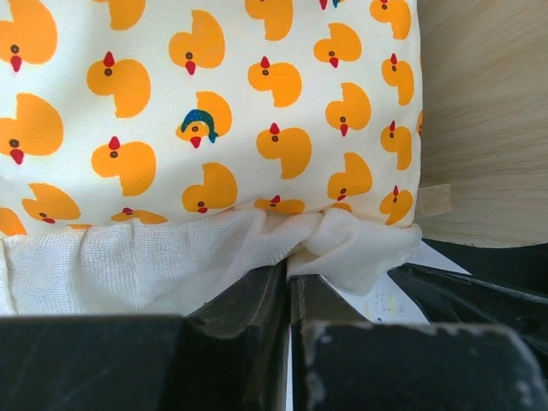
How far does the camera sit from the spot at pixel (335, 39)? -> Approx. 124 millimetres
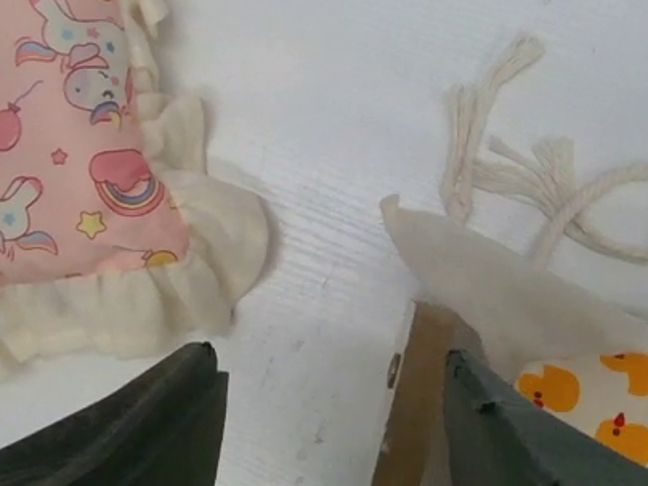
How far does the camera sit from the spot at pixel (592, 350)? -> Approx. 185 millimetres
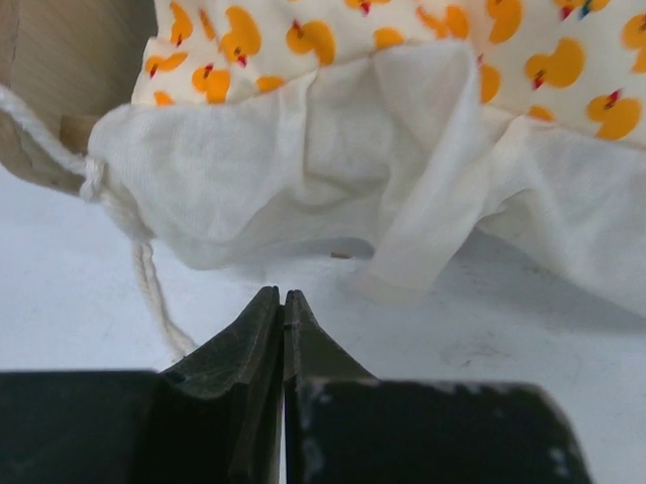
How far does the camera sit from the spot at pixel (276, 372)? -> Approx. 85 millimetres
